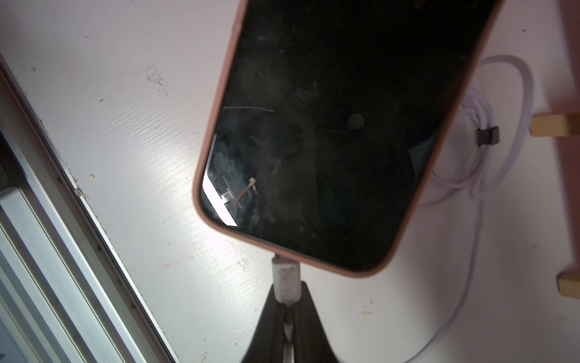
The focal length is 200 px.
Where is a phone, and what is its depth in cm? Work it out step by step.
Position in the image: (343, 81)
Edge pixels: (221, 74), (441, 143)
Size in the image = sqrt((441 - 221)^2 + (143 - 74)^2) = 231 px
Real size ≈ 7.6 cm
Depth = focal length * real size / size in the image = 200 * 7.6 / 231 = 6.6 cm
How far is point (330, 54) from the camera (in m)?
0.068
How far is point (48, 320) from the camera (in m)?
0.182
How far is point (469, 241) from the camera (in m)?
0.203
